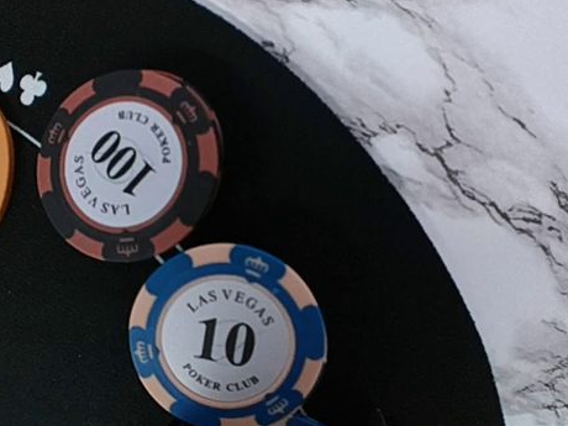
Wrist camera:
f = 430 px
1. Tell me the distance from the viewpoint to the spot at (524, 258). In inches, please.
Approximately 3.9 inches.
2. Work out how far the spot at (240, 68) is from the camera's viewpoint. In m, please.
Its depth is about 0.096 meters.
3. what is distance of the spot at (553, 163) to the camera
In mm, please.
101 millimeters, roughly.
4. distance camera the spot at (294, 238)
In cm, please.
The spot at (294, 238) sits about 9.5 centimeters away.
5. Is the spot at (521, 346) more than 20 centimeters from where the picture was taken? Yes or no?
No
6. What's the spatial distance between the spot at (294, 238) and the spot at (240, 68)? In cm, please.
About 4.2 centimeters, straight-line.
